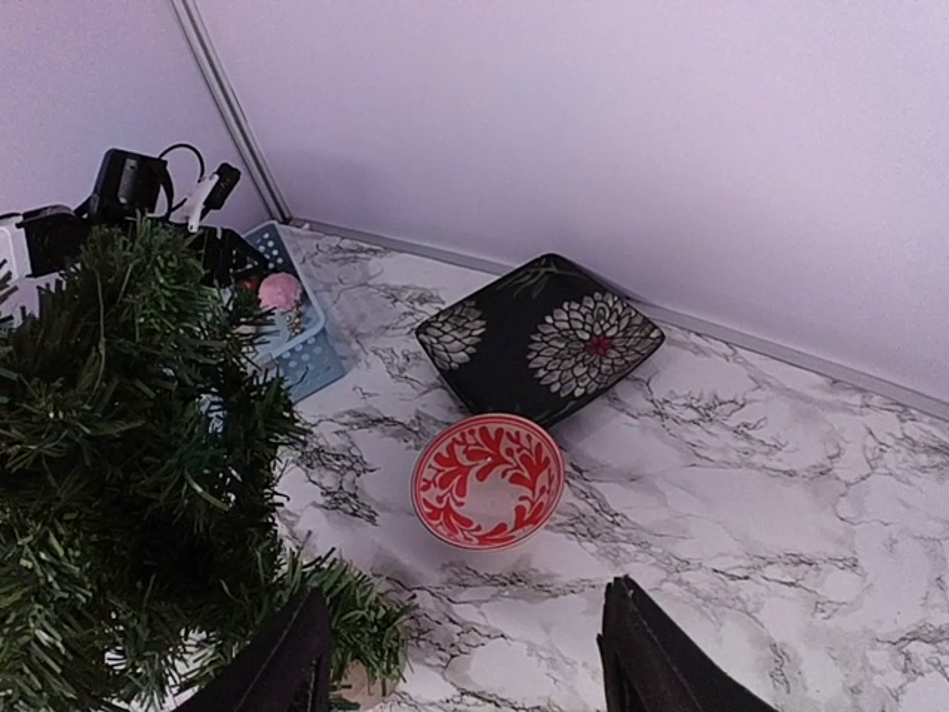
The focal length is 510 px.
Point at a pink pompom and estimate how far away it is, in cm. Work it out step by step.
Location: (282, 289)
Opposite edges: (280, 273), (280, 310)
Size in pixels = 310 - 273 = 37 px
Real size ≈ 4.8 cm
Depth = focal length × real size / size in pixels = 510 × 4.8 / 37 = 66.2 cm
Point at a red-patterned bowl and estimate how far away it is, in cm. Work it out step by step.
Location: (490, 478)
Opposite edges: (412, 482), (564, 482)
Size in pixels = 564 - 412 = 152 px
Real size ≈ 11.4 cm
Depth = focal length × real size / size in pixels = 510 × 11.4 / 152 = 38.2 cm
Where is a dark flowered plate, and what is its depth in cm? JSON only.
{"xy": [531, 347], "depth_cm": 51.0}
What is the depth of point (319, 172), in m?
0.747
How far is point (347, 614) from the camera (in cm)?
15.0
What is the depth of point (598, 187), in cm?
47.9
